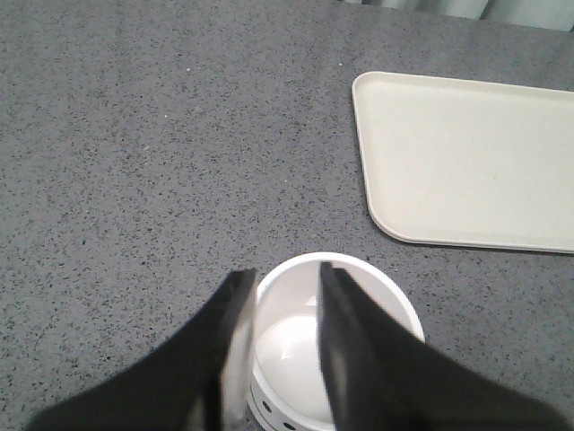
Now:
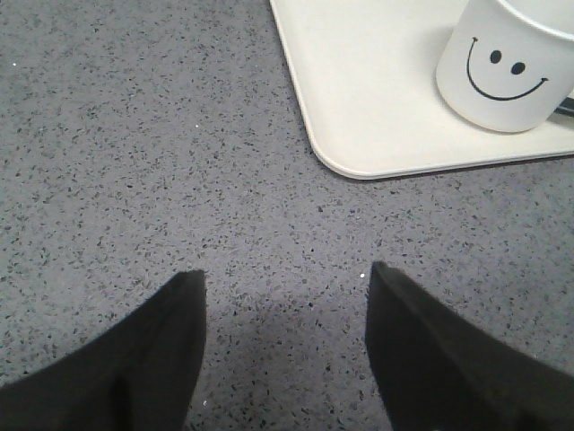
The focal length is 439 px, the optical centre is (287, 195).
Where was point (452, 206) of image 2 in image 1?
[471, 276]
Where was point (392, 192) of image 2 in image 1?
[426, 256]
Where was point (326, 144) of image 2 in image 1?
[379, 210]
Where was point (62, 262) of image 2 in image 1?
[182, 259]
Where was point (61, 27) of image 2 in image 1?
[200, 94]
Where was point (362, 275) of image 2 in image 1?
hidden
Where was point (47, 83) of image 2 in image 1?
[186, 133]
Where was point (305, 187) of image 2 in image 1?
[359, 239]
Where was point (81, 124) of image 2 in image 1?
[205, 166]
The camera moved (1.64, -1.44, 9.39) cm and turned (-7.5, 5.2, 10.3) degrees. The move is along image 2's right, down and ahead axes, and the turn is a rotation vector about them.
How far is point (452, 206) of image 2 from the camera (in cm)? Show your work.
In image 1: (471, 276)
Lens distortion: small
With the camera's turn undone = (471, 276) rotated by (7.5, -5.2, -10.3) degrees = (430, 187)
Parallax in x = 430 − 452 = -22 px
Pixels from centre = 430 − 287 = 143 px
Depth = (focal length × move right − pixels from centre × move ahead) / parallax = (439 × 1.64 − 143 × 9.39) / (-22) = (719.96 − 1342.77) / (-22) = -622.81 / (-22) = 28.3 cm
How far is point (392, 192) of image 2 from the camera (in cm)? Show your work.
In image 1: (426, 256)
Lens distortion: small
With the camera's turn undone = (426, 256) rotated by (7.5, -5.2, -10.3) degrees = (386, 176)
Parallax in y = 176 − 192 = -16 px
Pixels from centre = 176 − 195 = -19 px
Depth = (focal length × move down − pixels from centre × move ahead) / parallax = (439 × (-1.44) − (-19) × 9.39) / (-16) = (-632.16 − (-178.41)) / (-16) = -453.75 / (-16) = 28.4 cm
